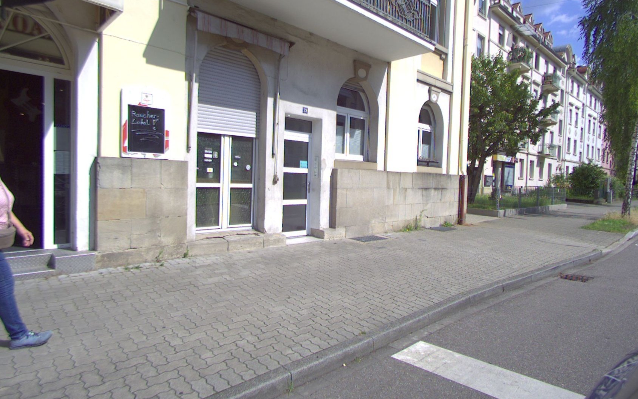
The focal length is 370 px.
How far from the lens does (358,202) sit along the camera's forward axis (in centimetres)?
862

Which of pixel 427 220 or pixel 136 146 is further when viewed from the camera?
pixel 427 220

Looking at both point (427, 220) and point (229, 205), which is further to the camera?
point (427, 220)

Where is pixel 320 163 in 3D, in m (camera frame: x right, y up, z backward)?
(0.04, 0.74, -7.99)

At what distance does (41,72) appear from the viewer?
4839 mm

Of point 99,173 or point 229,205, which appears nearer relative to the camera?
point 99,173

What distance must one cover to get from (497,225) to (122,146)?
1064 centimetres

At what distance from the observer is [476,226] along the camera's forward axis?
1155 cm

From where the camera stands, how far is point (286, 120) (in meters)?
7.53

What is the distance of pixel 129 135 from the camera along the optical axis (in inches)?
202

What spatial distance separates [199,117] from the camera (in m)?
6.23

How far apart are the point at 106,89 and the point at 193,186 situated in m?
1.82

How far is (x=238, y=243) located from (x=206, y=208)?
800 mm

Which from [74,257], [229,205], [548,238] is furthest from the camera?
[548,238]

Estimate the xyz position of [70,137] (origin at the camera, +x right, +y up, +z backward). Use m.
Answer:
(-3.42, 0.82, -5.12)

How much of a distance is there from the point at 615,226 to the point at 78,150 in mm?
15239

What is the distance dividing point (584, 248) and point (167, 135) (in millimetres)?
9530

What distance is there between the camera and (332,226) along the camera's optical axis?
8.19 meters

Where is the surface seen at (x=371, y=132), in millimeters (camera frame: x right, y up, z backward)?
(1309, 1616, -9341)

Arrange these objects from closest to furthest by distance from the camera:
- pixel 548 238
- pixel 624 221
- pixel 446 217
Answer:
pixel 548 238 → pixel 446 217 → pixel 624 221

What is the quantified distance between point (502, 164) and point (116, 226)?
99.6 ft

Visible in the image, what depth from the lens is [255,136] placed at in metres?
7.03

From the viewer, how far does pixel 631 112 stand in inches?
634
